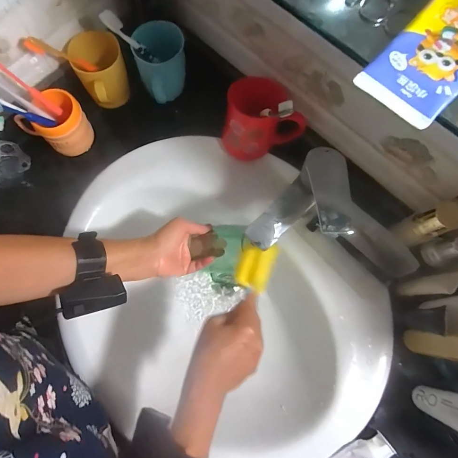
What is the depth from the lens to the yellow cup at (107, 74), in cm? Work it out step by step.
Edge pixels: (84, 31), (119, 107)
True span across the line of sight: about 14.2 cm
Span in pixels = sqrt((119 - 84)^2 + (107 - 31)^2) = 84 px
Focal length: about 330 px
Distance from the camera = focal length * true span / span in pixels = 330 * 14.2 / 84 = 55.8 cm
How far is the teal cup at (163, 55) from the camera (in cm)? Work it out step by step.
Edge pixels: (149, 21), (175, 99)
True span across the line of sight: about 13.8 cm
Span in pixels = sqrt((175 - 149)^2 + (99 - 21)^2) = 82 px
Distance from the camera = focal length * true span / span in pixels = 330 * 13.8 / 82 = 55.5 cm
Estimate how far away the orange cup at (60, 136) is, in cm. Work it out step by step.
Edge pixels: (41, 91), (92, 145)
True span across the line of sight: about 12.2 cm
Span in pixels = sqrt((92 - 41)^2 + (145 - 91)^2) = 74 px
Distance from the camera = focal length * true span / span in pixels = 330 * 12.2 / 74 = 54.4 cm
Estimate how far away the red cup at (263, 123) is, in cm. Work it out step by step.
Edge pixels: (223, 126), (306, 125)
True span across the line of sight: about 12.9 cm
Span in pixels = sqrt((306 - 223)^2 + (126 - 125)^2) = 83 px
Distance from the camera = focal length * true span / span in pixels = 330 * 12.9 / 83 = 51.3 cm
